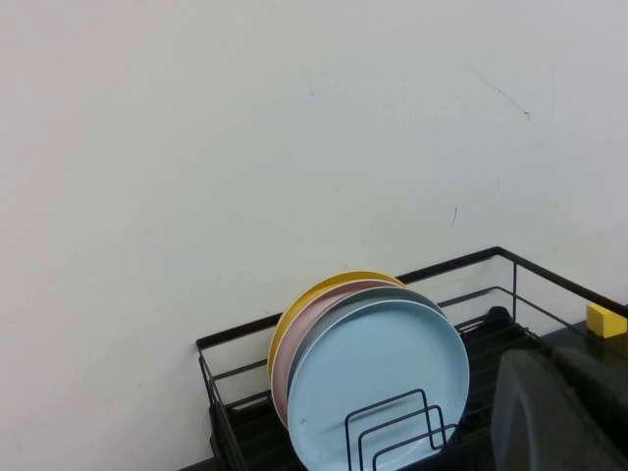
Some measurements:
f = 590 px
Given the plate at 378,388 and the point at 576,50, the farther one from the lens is the point at 576,50.
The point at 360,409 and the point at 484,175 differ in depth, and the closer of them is the point at 360,409.
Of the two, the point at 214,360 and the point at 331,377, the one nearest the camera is the point at 331,377.
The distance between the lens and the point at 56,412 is 26.2 inches.
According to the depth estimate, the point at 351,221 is 28.3 inches from the camera.
